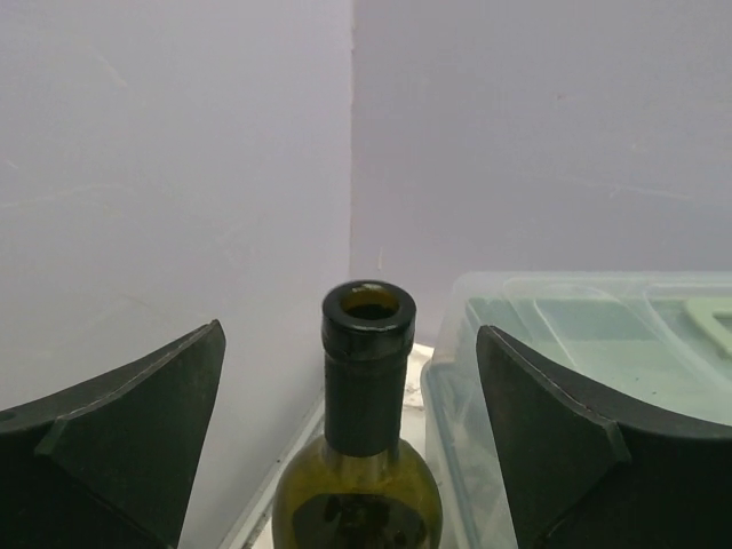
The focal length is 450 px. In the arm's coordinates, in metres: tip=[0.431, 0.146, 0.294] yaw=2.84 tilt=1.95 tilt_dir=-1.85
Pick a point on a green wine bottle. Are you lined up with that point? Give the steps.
Green wine bottle: pixel (357, 488)
Spot straight below the gripper: (349, 336)
Offset right in the image ~ 0.005 m
Offset up in the image ~ -0.011 m
Image right, in the arm's axes = (cos(yaw), sin(yaw)) = (cos(2.84), sin(2.84)) = (-0.955, 0.297)
Image up, in the arm's axes = (-sin(yaw), cos(yaw)) = (-0.297, -0.955)
Move = offset right * image right + offset up * image up = 0.005 * (-0.955, 0.297) + (-0.011) * (-0.297, -0.955) = (-0.002, 0.012) m
New position = tip + move = (0.431, 0.146) + (-0.002, 0.012) = (0.429, 0.158) m
Distance to move = sqrt((-0.002)**2 + 0.012**2) = 0.012 m
Lined up (within 0.02 m)? 0.012 < 0.02, so yes
